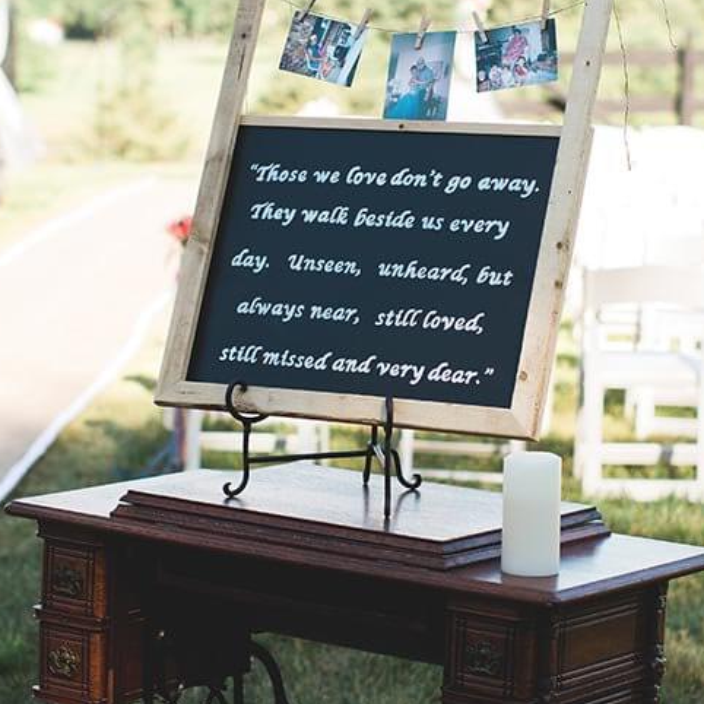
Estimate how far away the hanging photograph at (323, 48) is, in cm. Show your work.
Edges: (286, 36), (361, 55)
True span: about 11.9 cm
Apparent span = sqrt((361 - 286)^2 + (55 - 36)^2) = 77 px
Focal length: about 1910 px
Distance from the camera = focal length * true span / apparent span = 1910 * 11.9 / 77 = 295.2 cm
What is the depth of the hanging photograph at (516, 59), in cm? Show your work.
Edges: (474, 55), (558, 55)
True span: about 12.5 cm
Apparent span = 558 - 474 = 84 px
Distance from the camera = focal length * true span / apparent span = 1910 * 12.5 / 84 = 284.2 cm
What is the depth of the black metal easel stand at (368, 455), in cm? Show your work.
Edges: (241, 460), (421, 479)
True span: about 27.7 cm
Apparent span = sqrt((421 - 241)^2 + (479 - 460)^2) = 181 px
Distance from the camera = focal length * true span / apparent span = 1910 * 27.7 / 181 = 292.3 cm
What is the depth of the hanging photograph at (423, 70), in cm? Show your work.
Edges: (426, 30), (426, 121)
True span: about 14.0 cm
Apparent span = 121 - 30 = 91 px
Distance from the camera = focal length * true span / apparent span = 1910 * 14.0 / 91 = 293.8 cm
